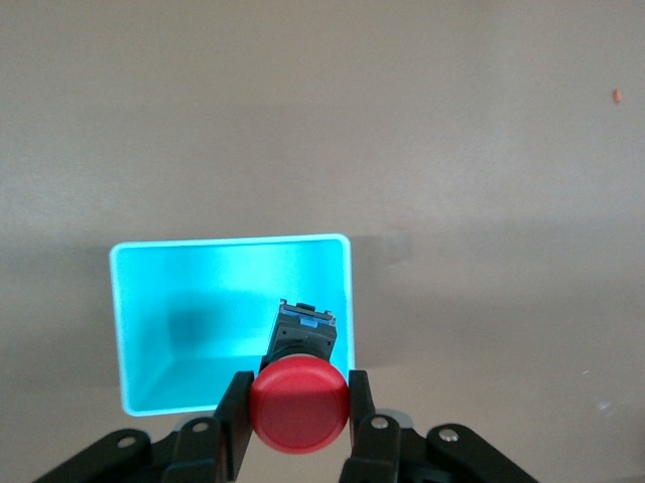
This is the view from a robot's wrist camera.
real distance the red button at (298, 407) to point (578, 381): 324 mm.
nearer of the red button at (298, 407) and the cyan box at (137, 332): The red button.
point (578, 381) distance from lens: 348 mm.
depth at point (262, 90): 297 mm.
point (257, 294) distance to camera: 309 mm.
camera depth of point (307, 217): 309 mm.
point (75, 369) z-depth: 299 mm.
